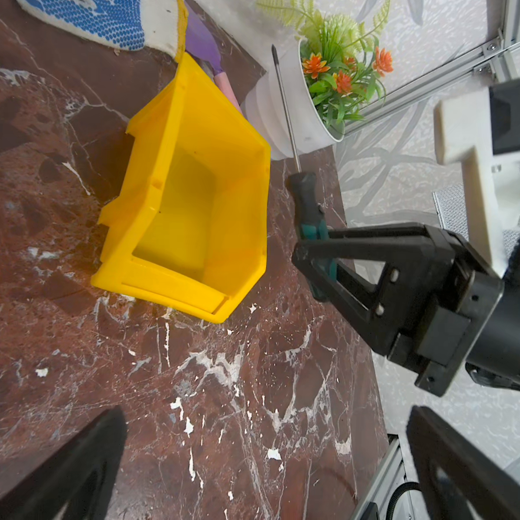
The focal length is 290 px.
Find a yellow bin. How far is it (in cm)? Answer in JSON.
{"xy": [184, 252], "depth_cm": 29.6}
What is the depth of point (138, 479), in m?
0.21
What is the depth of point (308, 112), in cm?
36.0
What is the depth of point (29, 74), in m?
0.21
